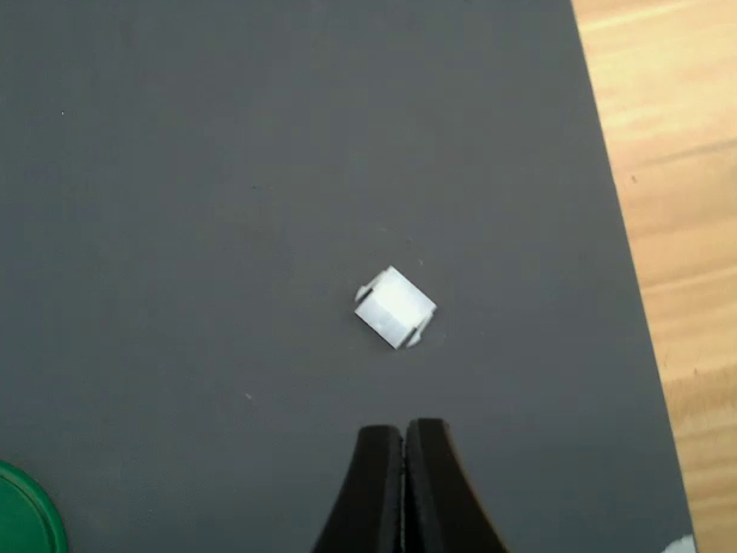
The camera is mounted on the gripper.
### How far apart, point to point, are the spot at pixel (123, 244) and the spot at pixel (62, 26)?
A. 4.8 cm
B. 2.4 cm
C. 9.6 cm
C

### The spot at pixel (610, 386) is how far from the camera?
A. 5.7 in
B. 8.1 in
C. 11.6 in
C

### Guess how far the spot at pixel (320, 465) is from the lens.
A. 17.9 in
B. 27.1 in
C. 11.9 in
C

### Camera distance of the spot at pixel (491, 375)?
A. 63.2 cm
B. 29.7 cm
B

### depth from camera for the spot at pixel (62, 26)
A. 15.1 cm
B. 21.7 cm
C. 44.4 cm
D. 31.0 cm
D

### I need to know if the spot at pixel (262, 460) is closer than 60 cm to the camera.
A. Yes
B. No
A

